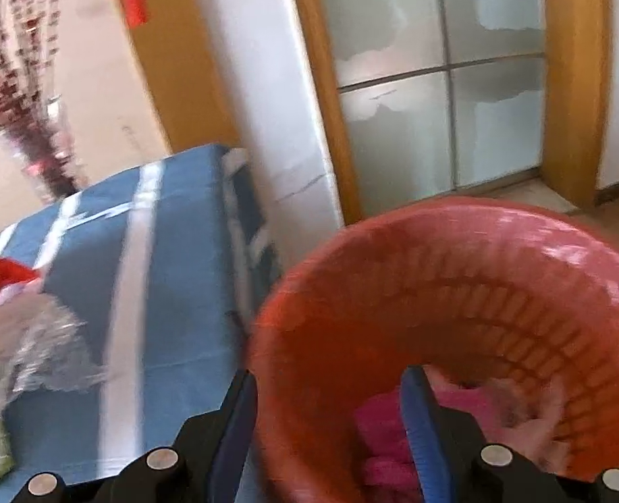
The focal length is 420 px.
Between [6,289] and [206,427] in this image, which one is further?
[6,289]

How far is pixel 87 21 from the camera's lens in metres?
0.704

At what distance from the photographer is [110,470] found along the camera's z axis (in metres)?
0.190

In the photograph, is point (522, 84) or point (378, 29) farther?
point (522, 84)

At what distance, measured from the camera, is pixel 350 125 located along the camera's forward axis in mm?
1323

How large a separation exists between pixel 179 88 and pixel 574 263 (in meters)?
0.829

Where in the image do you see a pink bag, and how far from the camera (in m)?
(385, 441), 0.355 m

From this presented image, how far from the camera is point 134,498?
0.201ft

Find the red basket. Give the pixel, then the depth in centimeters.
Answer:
[472,375], 40.9 centimeters

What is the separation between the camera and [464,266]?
0.347m

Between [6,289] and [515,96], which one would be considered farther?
[515,96]

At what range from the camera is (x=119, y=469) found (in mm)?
190

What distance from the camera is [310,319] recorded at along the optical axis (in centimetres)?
28.2

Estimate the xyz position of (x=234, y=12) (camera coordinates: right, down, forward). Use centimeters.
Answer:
(-16.6, -51.8, 78.8)

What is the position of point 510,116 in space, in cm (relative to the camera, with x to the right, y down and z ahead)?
(77.1, -53.5, 142.5)

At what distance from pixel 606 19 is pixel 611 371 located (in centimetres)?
130.6

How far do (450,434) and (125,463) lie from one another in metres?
0.191

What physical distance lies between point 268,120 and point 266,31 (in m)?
0.216

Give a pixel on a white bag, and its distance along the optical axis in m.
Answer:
[553, 410], 0.317 m

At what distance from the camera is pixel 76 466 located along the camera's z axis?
19.5 cm

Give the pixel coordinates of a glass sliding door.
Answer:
[431, 38]
